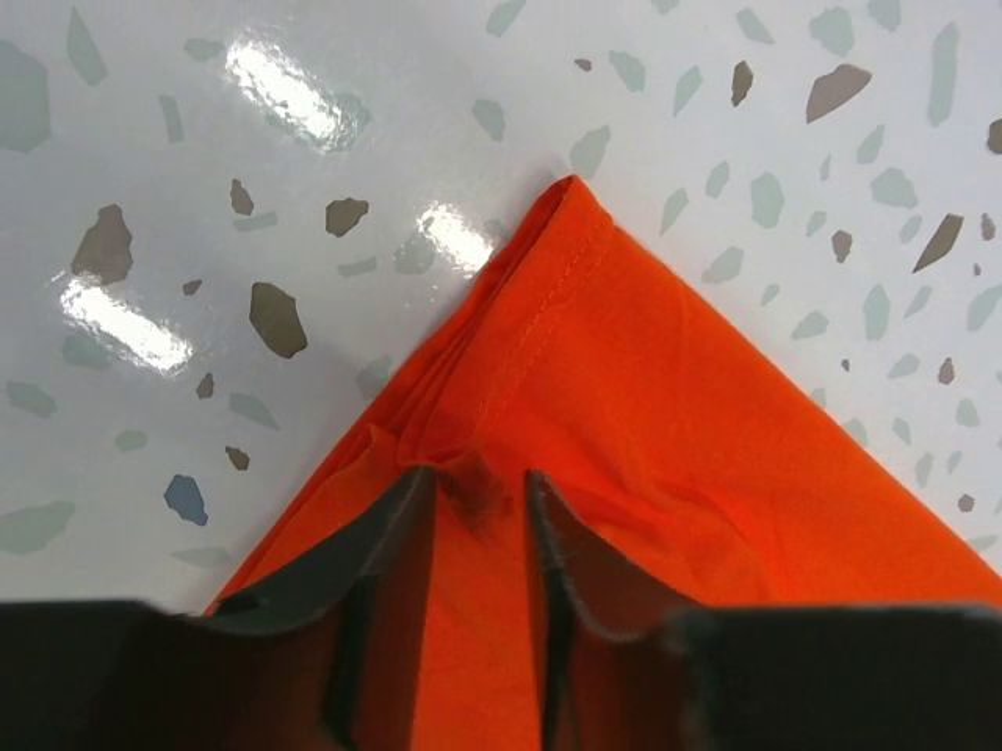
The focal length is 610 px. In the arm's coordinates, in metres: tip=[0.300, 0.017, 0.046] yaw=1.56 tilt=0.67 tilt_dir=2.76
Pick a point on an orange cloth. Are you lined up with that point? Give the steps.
Orange cloth: at (583, 368)
Going straight down, the gripper lands at: (454, 445)
Offset right in the image ≈ 0.040 m
Offset up in the image ≈ 0.020 m
Image right, in the arm's axes = (cos(yaw), sin(yaw)) = (cos(1.56), sin(1.56)) = (0.011, 1.000)
Image up, in the arm's axes = (-sin(yaw), cos(yaw)) = (-1.000, 0.011)
Move = offset right × image right + offset up × image up = 0.040 × (0.011, 1.000) + 0.020 × (-1.000, 0.011) = (-0.020, 0.040) m
New position = tip + move = (0.300, 0.017) + (-0.020, 0.040) = (0.280, 0.057) m
Distance to move = √((-0.020)² + 0.040²) = 0.045 m
Lined up (within 0.02 m)? 0.045 ≥ 0.02, so no
